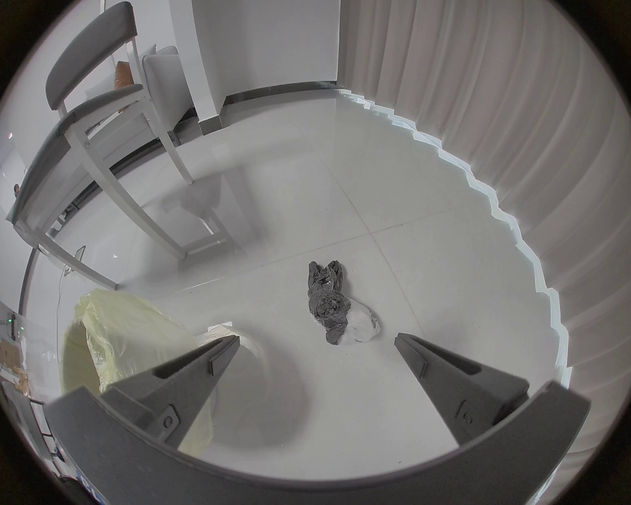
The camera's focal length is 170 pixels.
[request] Which is closer to where the photo was taken from, the spot at pixel (211,214) or the spot at pixel (427,301)? Answer in JSON.
[reply] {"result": "spot at pixel (427,301)"}
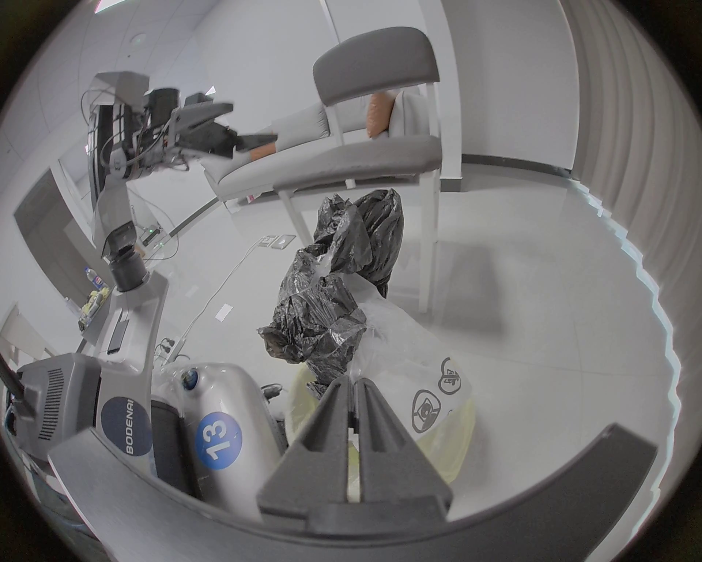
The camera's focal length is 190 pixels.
[request] Which is closer to where the photo was taken from, the spot at pixel (383,128) or the spot at pixel (503,421)? Answer in JSON.
[reply] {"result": "spot at pixel (503,421)"}
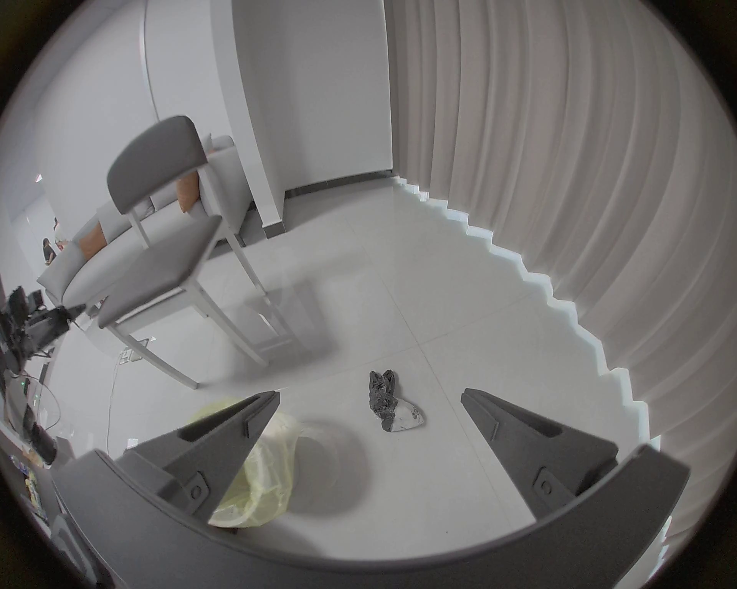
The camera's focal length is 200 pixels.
[request] Which is closer to where the photo was taken from, the spot at pixel (493,368) or the spot at pixel (306,216)? Answer in JSON.
[reply] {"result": "spot at pixel (493,368)"}
